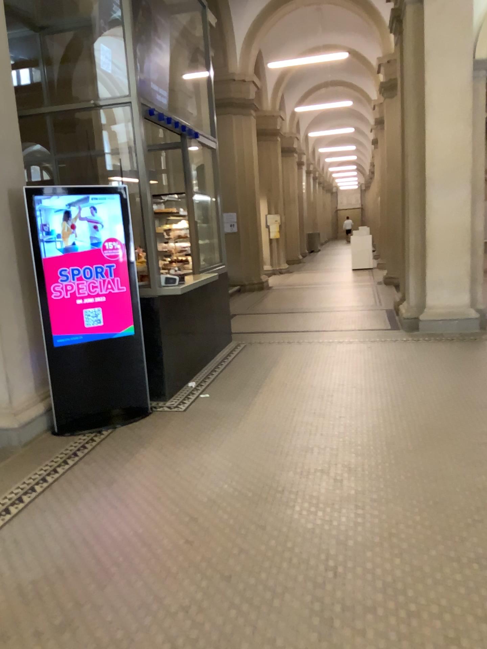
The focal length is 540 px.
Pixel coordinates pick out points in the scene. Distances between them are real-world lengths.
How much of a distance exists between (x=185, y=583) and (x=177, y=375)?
276cm

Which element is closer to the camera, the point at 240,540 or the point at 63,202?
the point at 240,540

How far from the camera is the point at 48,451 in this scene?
3740mm

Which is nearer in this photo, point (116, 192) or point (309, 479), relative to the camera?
point (309, 479)

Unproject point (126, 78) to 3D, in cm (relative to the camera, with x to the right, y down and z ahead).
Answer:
(-92, -190, 418)

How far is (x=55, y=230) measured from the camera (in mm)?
3922

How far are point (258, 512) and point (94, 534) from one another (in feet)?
2.70

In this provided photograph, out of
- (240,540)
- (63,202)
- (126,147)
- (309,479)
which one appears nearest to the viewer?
(240,540)

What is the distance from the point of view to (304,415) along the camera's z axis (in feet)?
13.4

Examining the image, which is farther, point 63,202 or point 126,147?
point 126,147

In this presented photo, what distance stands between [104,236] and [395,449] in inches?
103

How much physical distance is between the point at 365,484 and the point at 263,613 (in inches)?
44.3

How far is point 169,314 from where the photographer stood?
4.75 meters

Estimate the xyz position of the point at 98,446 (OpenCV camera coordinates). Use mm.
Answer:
(-1016, 863, 3746)

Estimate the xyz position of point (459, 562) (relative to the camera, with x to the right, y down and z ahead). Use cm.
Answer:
(90, 101, 225)

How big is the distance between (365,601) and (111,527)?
1299mm

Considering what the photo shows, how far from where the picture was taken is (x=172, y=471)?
129 inches

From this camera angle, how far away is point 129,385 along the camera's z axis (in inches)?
174

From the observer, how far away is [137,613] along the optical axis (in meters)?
2.07

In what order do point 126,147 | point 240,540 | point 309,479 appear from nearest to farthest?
point 240,540 < point 309,479 < point 126,147

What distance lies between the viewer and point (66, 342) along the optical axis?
4055 mm

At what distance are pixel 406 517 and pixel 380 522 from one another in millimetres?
134

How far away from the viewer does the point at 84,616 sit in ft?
6.82
